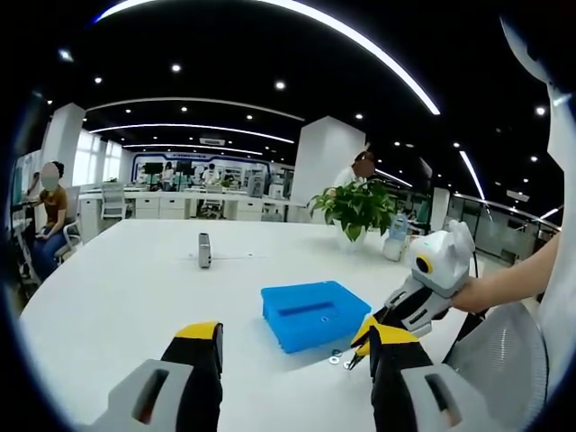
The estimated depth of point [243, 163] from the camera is 191.6in.
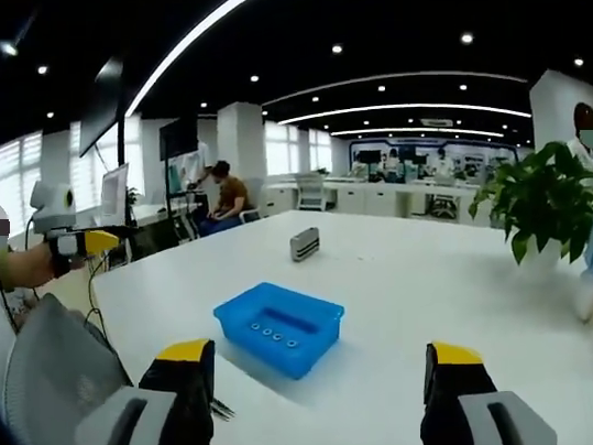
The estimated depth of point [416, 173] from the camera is 187.5in.
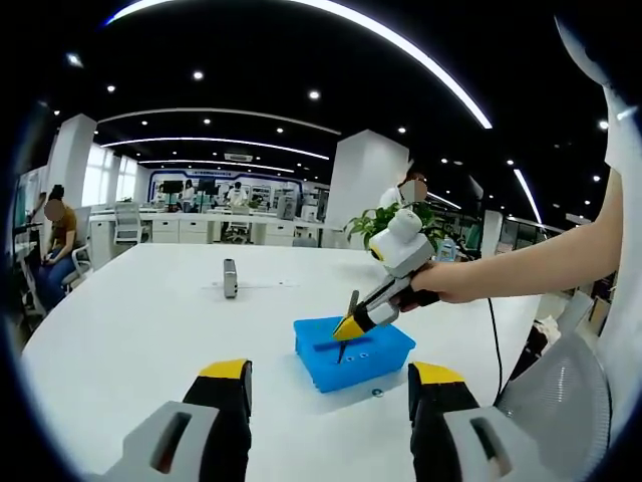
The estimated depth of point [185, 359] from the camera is 9.1in.
